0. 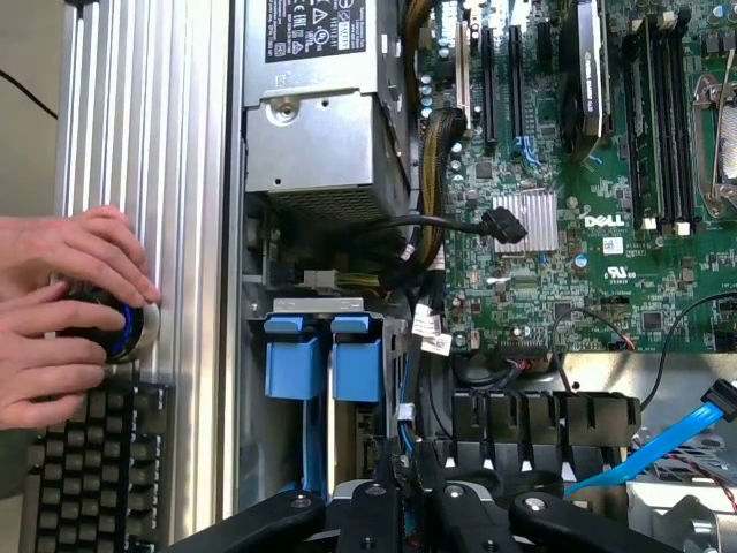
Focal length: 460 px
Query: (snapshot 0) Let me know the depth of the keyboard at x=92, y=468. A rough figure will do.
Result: approximately 37 cm
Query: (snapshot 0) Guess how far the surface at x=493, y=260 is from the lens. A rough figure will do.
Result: approximately 34 cm
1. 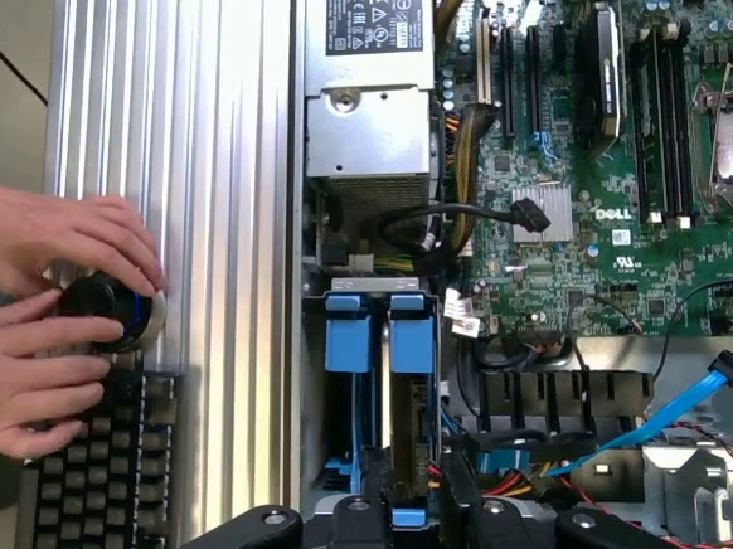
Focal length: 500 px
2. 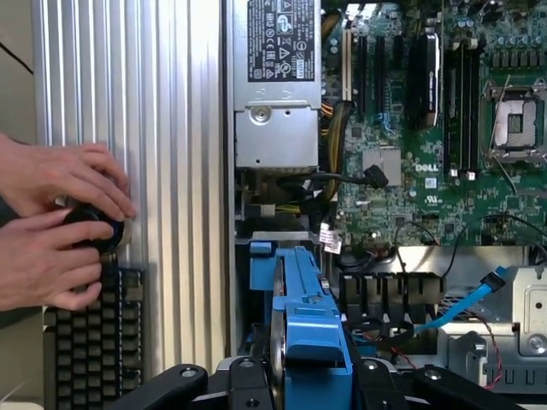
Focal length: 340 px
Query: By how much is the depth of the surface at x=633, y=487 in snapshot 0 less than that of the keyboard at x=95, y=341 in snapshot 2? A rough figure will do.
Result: 17 cm
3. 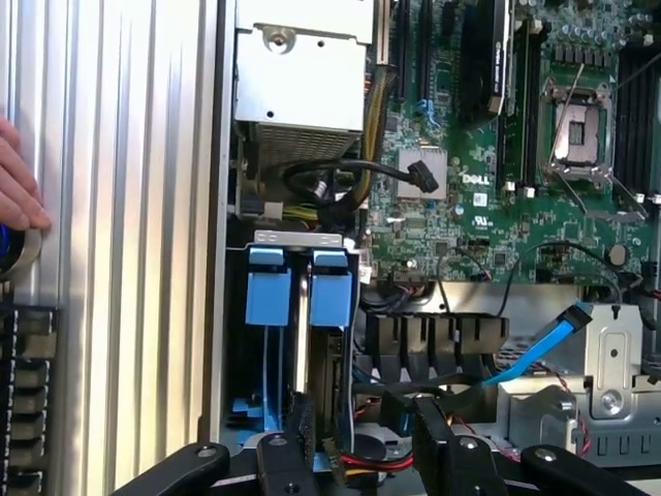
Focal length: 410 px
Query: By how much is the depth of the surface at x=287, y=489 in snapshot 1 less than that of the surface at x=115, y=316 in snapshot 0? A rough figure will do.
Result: 13 cm
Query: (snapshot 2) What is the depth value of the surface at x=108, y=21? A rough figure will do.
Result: approximately 43 cm
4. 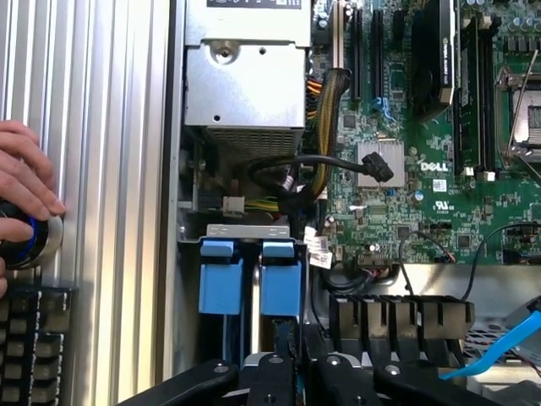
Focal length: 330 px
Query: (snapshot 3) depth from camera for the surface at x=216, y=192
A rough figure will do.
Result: approximately 19 cm
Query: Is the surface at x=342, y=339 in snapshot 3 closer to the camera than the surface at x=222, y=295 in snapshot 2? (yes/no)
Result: yes
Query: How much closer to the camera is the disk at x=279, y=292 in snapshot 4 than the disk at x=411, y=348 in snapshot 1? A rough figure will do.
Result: 7 cm
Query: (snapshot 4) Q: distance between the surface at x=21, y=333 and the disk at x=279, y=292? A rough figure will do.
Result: approximately 27 cm
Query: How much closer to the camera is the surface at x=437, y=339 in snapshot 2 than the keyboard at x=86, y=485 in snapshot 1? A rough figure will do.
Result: 7 cm
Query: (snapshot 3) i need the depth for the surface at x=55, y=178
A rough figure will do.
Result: approximately 33 cm
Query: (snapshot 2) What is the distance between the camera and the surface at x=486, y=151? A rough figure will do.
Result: approximately 39 cm
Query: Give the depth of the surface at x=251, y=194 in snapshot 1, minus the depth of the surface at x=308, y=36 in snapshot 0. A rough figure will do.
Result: 22 cm
